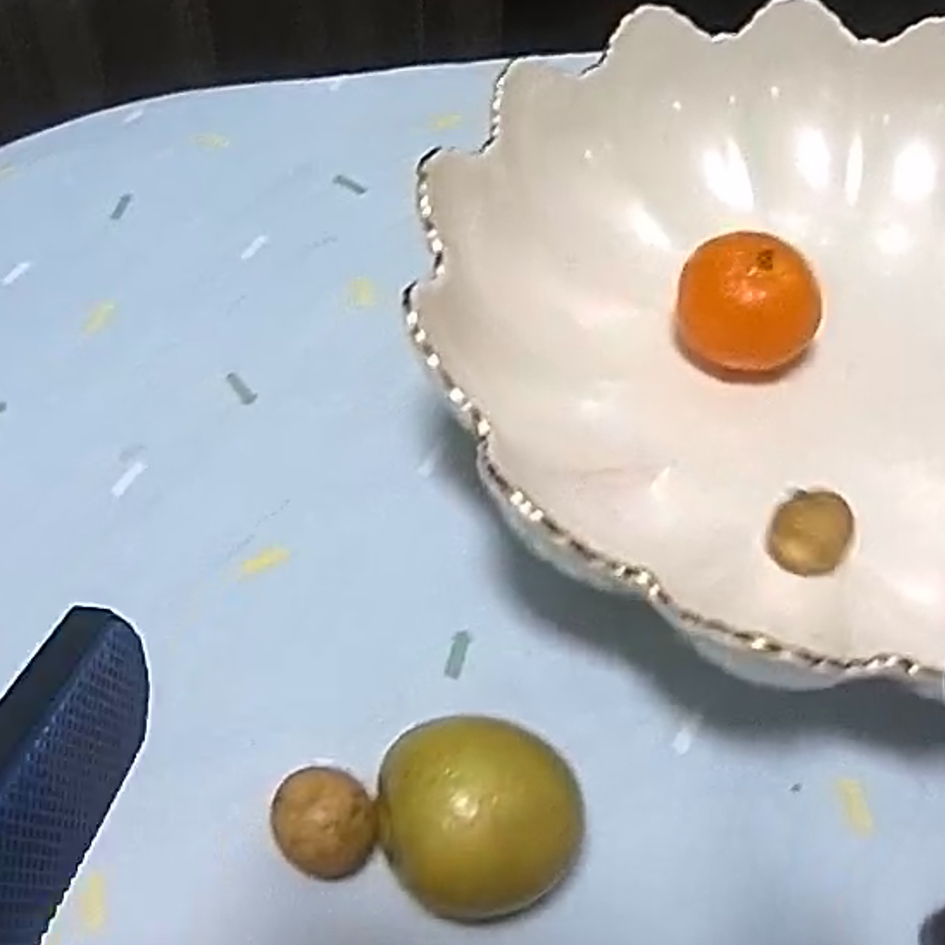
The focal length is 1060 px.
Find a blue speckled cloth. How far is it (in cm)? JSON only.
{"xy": [123, 371], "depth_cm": 34.2}
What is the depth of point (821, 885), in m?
0.226
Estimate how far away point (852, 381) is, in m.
0.337
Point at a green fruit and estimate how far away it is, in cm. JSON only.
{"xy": [476, 799], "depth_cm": 20.5}
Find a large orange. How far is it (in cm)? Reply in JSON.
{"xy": [745, 300], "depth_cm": 32.2}
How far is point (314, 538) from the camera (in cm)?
30.0
